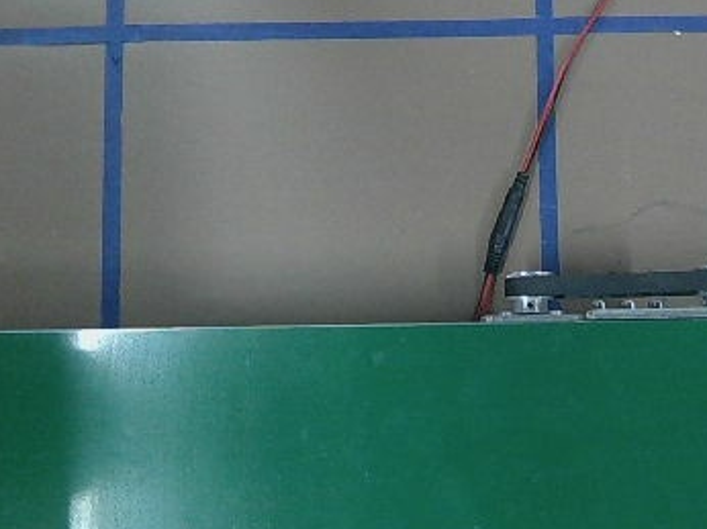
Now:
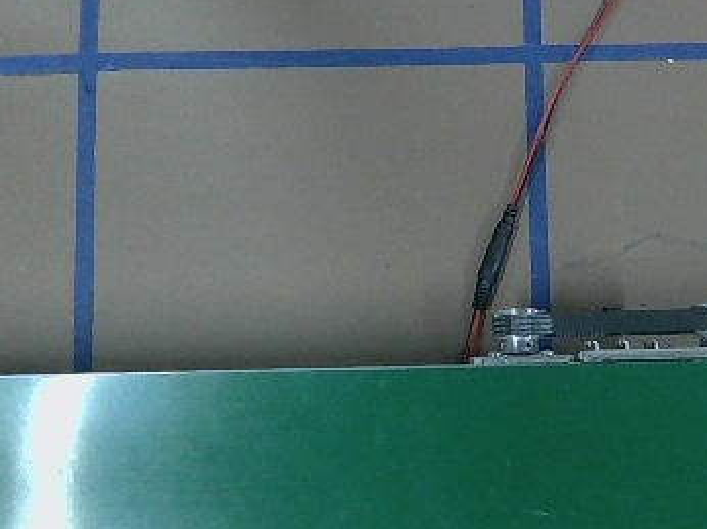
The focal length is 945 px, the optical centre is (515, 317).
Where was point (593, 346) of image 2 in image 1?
[600, 305]
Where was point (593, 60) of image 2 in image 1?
[602, 31]
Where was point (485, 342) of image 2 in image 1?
[496, 302]
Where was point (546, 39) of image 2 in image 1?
[557, 11]
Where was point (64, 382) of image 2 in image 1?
[94, 337]
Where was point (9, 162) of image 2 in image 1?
[39, 129]
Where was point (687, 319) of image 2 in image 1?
[690, 280]
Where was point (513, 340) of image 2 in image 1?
[523, 300]
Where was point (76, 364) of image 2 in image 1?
[104, 322]
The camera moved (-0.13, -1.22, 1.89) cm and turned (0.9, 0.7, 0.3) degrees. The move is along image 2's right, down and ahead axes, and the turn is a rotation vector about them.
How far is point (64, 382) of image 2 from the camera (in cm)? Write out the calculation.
In image 1: (94, 337)
Lens distortion: small
Without the rotation = (94, 337) rotated by (-0.9, -0.7, -0.3) degrees = (80, 354)
Disparity in y = 354 - 382 = -28 px
Pixels from centre = 354 - 317 = 37 px
Depth = (focal length * move down - pixels from centre * move ahead) / disparity = (945 * (-1.22) - 37 * 1.89) / (-28) = (-1152.9 - 69.93) / (-28) = -1222.83 / (-28) = 43.7 cm
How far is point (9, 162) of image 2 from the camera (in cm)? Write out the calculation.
In image 1: (39, 129)
Lens distortion: small
Without the rotation = (39, 129) rotated by (-0.9, -0.7, -0.3) degrees = (25, 146)
Disparity in x = 25 - 9 = 16 px
Pixels from centre = 25 - 515 = -490 px
Depth = (focal length * move right - pixels from centre * move ahead) / disparity = (945 * (-0.13) - (-490) * 1.89) / 16 = (-122.85 - (-926.1)) / 16 = 803.25 / 16 = 50.2 cm
